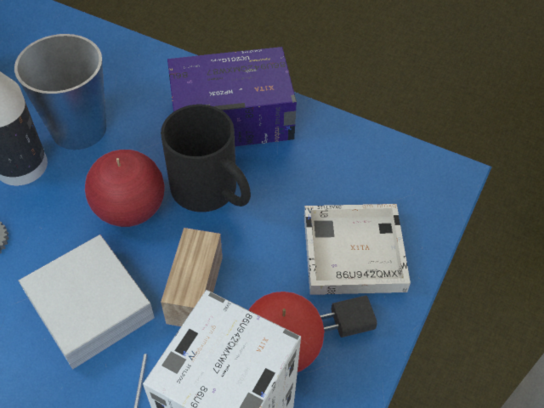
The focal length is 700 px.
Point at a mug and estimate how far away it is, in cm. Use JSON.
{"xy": [205, 172], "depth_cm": 69.9}
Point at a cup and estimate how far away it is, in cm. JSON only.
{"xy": [64, 70], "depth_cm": 79.1}
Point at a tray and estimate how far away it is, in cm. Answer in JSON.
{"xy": [355, 249], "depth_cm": 72.3}
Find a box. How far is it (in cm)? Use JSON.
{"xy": [87, 300], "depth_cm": 65.2}
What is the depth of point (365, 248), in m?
0.72
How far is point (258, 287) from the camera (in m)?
0.70
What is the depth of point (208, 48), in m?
1.79
